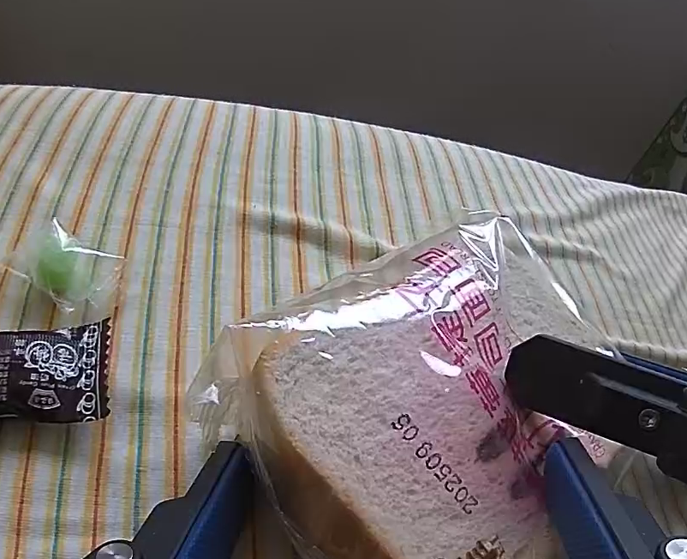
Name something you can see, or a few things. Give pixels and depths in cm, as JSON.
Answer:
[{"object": "black candy packet", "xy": [20, 380], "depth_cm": 10.7}]

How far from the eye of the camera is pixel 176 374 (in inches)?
5.20

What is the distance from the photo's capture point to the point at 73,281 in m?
0.13

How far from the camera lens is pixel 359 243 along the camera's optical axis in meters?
0.18

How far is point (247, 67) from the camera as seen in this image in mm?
610

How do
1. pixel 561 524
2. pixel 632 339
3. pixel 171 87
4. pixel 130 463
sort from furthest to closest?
1. pixel 171 87
2. pixel 632 339
3. pixel 130 463
4. pixel 561 524

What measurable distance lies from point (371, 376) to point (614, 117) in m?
0.81

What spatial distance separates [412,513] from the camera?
0.09 metres

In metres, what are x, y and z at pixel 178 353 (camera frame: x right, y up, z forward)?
(-0.045, -0.019, 0.136)

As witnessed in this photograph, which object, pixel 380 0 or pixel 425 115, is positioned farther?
pixel 425 115

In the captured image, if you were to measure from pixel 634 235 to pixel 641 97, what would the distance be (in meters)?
0.61

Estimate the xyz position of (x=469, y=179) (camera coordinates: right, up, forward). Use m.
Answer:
(0.059, 0.048, 0.241)

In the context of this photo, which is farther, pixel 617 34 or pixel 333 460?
pixel 617 34

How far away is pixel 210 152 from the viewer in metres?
0.20

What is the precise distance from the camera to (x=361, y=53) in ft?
2.03

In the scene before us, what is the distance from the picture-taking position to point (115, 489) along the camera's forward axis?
10.6 centimetres

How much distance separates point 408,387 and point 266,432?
0.098 ft

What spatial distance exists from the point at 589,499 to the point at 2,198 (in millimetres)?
187
